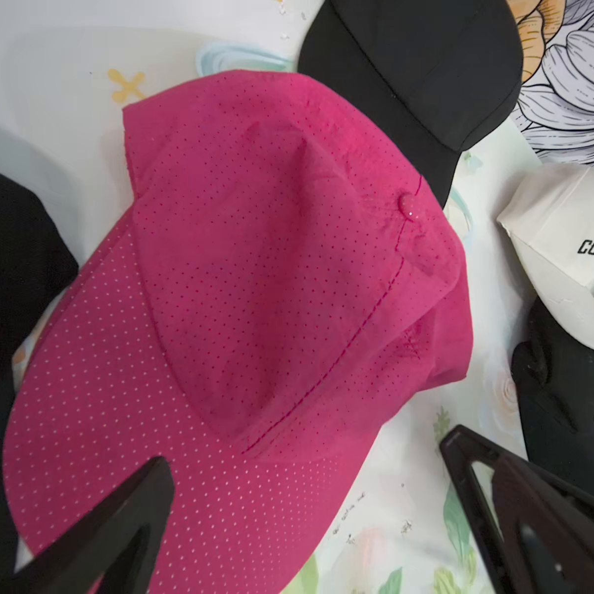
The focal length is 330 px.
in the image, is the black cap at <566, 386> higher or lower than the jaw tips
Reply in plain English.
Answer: The black cap at <566, 386> is higher in the image.
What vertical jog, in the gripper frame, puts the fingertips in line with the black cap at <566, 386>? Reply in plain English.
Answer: Move the gripper 13.2 cm down.
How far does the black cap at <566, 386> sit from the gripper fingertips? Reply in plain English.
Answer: About 31.0 cm from the black cap at <566, 386>.
